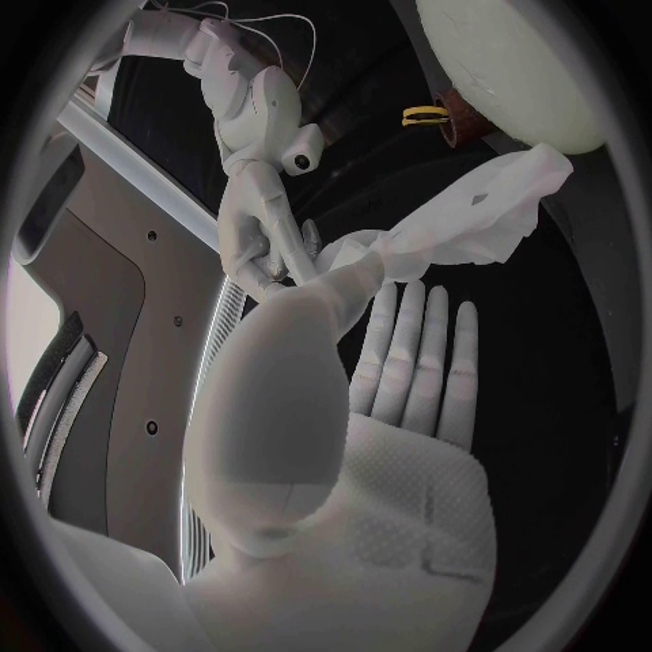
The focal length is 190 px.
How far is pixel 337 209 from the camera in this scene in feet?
3.199

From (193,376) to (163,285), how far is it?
1.849 ft

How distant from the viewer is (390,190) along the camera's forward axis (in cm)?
76.2

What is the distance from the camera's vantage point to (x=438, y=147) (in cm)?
63.8

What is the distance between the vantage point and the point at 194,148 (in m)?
0.818

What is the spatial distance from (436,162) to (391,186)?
0.801 ft

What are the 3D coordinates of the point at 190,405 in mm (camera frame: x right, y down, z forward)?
(-955, 431, 1035)

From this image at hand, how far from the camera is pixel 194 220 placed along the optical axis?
1.122 meters

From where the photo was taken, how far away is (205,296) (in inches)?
47.99

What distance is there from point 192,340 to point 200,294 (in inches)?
11.15

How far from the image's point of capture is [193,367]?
1.120 metres

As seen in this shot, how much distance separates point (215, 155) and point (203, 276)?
0.715 metres

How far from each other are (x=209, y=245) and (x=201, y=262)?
136mm

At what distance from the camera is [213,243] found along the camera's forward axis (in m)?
1.257

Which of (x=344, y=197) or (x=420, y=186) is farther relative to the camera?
(x=344, y=197)

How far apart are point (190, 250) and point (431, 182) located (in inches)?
61.37

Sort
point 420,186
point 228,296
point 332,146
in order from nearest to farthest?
point 420,186 < point 332,146 < point 228,296

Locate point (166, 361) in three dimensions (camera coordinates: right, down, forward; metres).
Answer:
(-1.102, 0.184, 0.966)

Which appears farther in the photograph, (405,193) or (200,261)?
(200,261)

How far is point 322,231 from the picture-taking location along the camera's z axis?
100.4 centimetres

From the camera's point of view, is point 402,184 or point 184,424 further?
point 184,424

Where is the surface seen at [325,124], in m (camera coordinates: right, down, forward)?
(-0.014, -0.948, 0.818)

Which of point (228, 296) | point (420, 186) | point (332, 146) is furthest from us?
point (228, 296)
